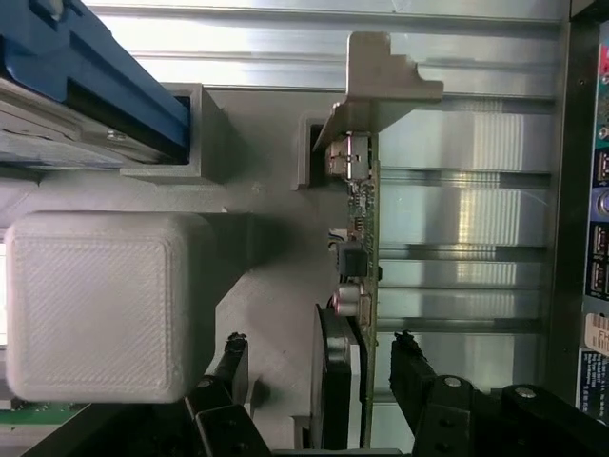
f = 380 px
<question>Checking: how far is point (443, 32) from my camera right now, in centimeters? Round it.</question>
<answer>Roughly 19 centimeters</answer>
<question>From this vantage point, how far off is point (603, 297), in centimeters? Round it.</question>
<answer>Roughly 17 centimeters</answer>
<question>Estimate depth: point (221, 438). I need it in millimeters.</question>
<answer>Roughly 76 millimeters</answer>
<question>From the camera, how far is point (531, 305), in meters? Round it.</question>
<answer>Roughly 0.20 meters</answer>
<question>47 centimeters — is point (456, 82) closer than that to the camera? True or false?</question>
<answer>True</answer>
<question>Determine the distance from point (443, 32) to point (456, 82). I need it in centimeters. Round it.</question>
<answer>Roughly 3 centimeters</answer>
